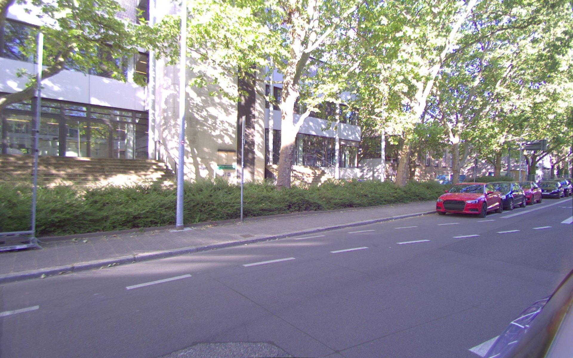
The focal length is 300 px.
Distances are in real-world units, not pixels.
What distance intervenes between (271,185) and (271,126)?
9.73 metres

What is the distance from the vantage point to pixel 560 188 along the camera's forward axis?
24.7 metres

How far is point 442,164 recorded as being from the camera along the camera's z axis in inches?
2181

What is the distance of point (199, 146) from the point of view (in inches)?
668

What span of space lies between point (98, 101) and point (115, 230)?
46.1ft

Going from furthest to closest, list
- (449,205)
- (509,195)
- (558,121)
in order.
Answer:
(558,121) > (509,195) > (449,205)

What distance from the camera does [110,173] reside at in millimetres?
13384

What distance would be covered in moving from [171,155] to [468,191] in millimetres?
14778

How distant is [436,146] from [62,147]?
4718 centimetres

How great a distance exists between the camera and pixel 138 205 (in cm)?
796

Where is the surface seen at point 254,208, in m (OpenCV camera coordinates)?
(-0.94, 1.06, 9.86)

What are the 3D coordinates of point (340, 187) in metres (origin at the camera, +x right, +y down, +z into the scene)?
(2.64, 0.52, 13.48)

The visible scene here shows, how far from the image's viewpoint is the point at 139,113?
77.8 feet

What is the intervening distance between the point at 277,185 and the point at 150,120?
29.2 ft

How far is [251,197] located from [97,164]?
8.51 m

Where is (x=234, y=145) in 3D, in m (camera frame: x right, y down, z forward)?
(-3.01, -1.79, 18.46)

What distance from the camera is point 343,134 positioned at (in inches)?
1287

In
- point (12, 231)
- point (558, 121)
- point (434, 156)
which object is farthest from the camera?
point (434, 156)

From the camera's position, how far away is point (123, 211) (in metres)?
7.44

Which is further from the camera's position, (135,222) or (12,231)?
(135,222)

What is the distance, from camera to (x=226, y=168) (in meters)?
18.1

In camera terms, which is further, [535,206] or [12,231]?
[535,206]

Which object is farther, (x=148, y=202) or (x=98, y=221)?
(x=148, y=202)
